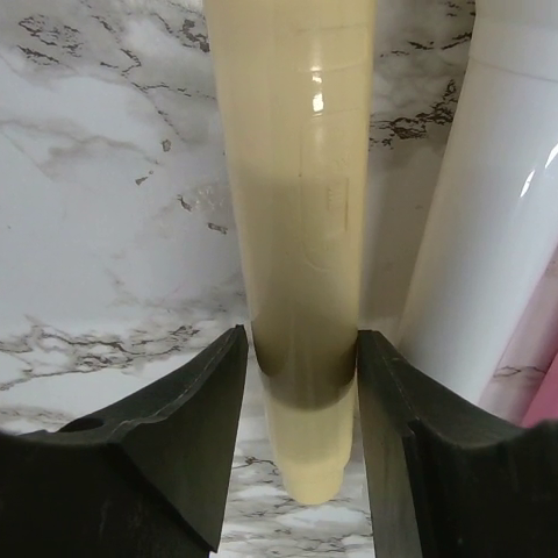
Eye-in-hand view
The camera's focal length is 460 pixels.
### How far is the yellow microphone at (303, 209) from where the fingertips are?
60 millimeters.

